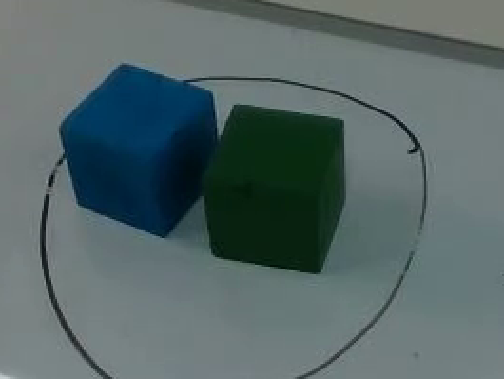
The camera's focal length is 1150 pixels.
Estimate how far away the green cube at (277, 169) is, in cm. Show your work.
True size ~ 6.7 cm
Opposite edges: (261, 265), (287, 111)
Size in pixels = sqrt((287 - 261)**2 + (265 - 111)**2) = 156 px
Depth = focal length * true size / size in pixels = 1150 * 6.7 / 156 = 49.4 cm
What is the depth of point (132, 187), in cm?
50.1
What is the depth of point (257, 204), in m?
0.475
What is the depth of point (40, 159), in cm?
56.1
